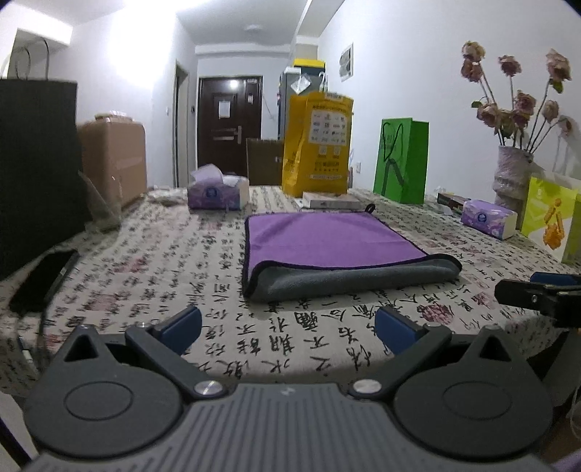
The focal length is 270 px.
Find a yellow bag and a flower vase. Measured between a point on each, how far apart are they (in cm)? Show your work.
Yellow bag: pixel (317, 138), depth ≈ 70.1 cm
Flower vase: pixel (513, 171), depth ≈ 56.4 cm
Difference in the image plane ≈ 57.4 cm
Depth difference = 70.1 − 56.4 = 13.7 cm
Straight-line distance = √(difference in the image plane² + depth difference²) = √(57.4² + 13.7²) = 59.0 cm
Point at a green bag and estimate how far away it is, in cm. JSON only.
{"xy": [402, 159], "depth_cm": 76.3}
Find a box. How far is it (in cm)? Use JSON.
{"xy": [497, 222], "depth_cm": 50.8}
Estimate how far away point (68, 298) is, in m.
0.242
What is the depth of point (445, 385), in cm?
5.3
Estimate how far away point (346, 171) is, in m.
0.795
